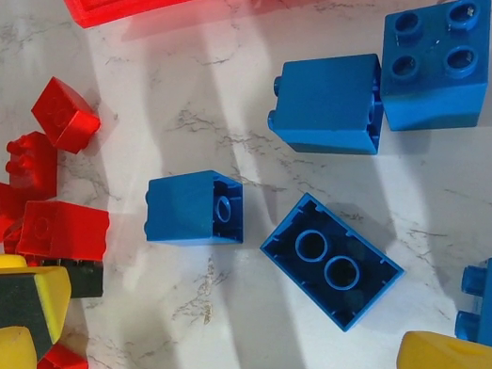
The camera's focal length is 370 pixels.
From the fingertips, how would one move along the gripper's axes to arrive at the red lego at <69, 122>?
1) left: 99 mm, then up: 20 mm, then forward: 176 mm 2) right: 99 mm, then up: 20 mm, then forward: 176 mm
1
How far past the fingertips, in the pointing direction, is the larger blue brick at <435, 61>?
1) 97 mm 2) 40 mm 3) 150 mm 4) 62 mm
4
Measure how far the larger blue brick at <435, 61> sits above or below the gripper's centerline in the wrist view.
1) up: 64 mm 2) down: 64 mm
1
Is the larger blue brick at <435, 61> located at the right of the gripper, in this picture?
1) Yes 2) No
1
